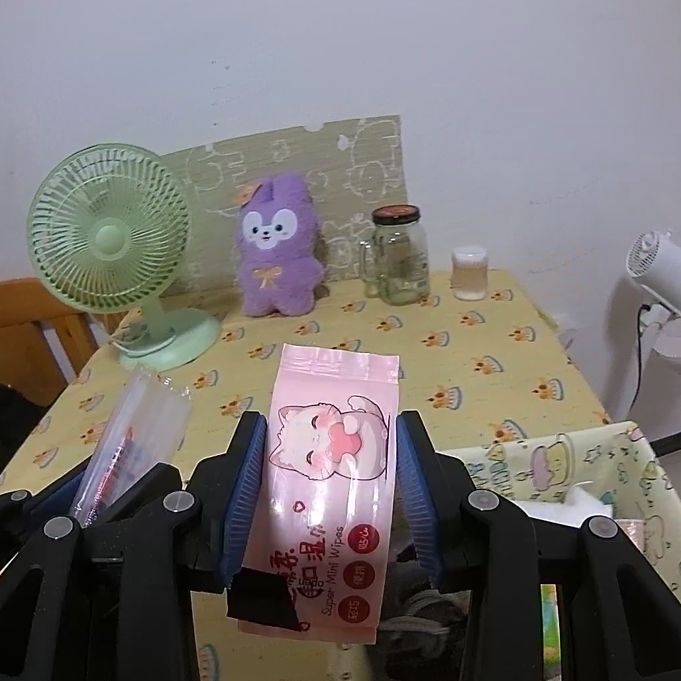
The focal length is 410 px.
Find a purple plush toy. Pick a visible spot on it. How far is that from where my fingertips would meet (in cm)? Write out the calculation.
Where the fingertips would meet: pixel (332, 433), depth ≈ 12.9 cm
Purple plush toy: pixel (279, 275), depth ≈ 60.3 cm
Forward = object depth − fingertip depth = 60.3 − 12.9 = 47.4 cm
Right of the fingertips ≈ -7.6 cm
Down from the fingertips ≈ -10.4 cm
Total distance = √(forward² + right² + down²) = √(47.4² + (-7.6)² + (-10.4)²) = 49.1 cm
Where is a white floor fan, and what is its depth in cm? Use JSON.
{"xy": [676, 328], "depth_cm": 52.4}
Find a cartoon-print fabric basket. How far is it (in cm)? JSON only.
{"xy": [614, 464], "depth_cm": 21.5}
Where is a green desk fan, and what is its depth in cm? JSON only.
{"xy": [109, 215], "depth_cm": 40.8}
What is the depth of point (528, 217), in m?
0.645
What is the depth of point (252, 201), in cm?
62.0
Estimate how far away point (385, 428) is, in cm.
11.6
